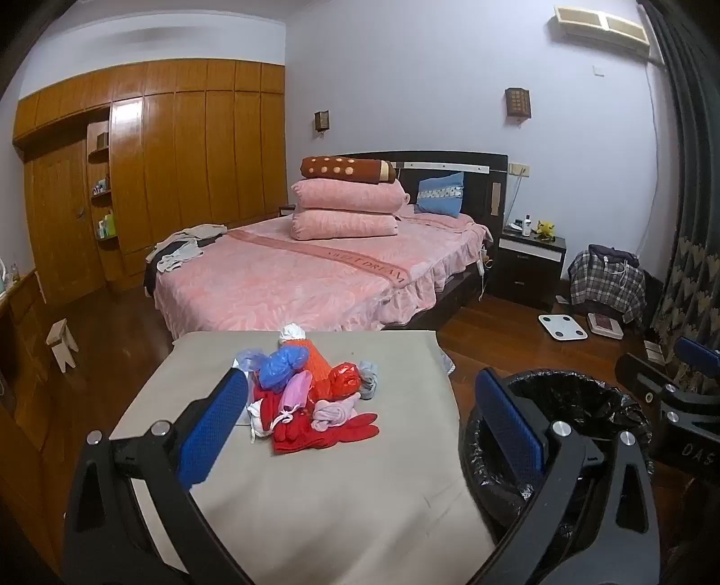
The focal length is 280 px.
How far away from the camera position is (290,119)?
121.21 inches

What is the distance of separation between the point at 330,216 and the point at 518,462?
59.41 inches

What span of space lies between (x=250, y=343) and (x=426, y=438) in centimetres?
40.6

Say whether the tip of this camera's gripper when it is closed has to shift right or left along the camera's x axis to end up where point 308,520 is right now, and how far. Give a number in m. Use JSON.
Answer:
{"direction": "left", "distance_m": 0.061}

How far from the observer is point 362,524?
0.753 ft

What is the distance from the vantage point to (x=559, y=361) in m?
1.157

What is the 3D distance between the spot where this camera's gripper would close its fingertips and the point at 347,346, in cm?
42.7

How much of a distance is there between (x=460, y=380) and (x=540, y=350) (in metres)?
0.553

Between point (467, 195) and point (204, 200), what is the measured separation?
9.110ft

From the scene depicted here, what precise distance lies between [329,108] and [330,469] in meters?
3.361

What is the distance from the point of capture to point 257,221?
334.6 cm

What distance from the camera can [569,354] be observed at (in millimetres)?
1183

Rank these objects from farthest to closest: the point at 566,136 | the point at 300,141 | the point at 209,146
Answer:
the point at 300,141 > the point at 209,146 > the point at 566,136

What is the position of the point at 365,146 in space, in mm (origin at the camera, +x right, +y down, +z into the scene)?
(29, -1538, 2563)

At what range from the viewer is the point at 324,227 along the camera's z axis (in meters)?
1.476

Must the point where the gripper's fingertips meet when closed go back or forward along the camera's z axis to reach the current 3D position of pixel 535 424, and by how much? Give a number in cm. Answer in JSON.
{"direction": "back", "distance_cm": 6.6}

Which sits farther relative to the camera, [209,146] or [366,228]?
[209,146]

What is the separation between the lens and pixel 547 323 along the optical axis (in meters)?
1.461

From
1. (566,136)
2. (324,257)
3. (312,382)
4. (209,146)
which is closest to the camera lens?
(312,382)

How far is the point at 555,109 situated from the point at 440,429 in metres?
2.298

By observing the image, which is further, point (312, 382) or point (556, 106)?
point (556, 106)

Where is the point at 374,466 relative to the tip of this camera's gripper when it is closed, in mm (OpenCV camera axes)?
(16, 183, 175)

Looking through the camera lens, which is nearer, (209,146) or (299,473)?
(299,473)

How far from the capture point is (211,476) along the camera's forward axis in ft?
0.880

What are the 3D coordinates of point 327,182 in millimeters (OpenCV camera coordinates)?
(-188, -619, 1413)

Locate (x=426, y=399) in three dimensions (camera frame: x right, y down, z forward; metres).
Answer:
(0.103, 0.166, 0.413)

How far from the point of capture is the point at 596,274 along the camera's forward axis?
4.455 feet
